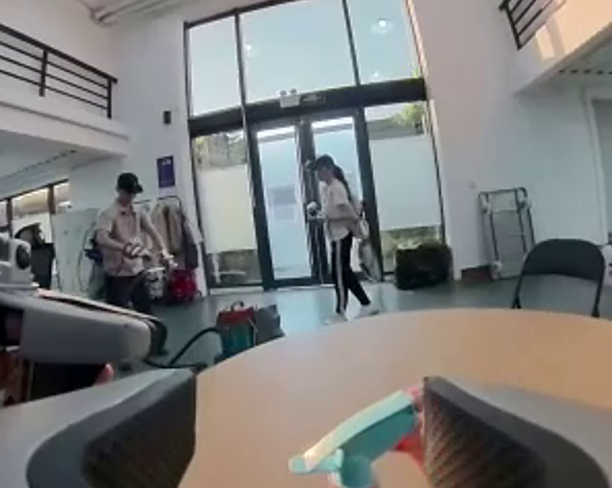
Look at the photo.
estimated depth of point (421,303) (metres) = 3.0
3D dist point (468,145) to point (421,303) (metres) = 2.0
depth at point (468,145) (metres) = 3.4
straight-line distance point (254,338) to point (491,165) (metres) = 3.3
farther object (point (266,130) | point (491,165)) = point (266,130)
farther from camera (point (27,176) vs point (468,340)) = point (27,176)
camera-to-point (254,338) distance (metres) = 2.1
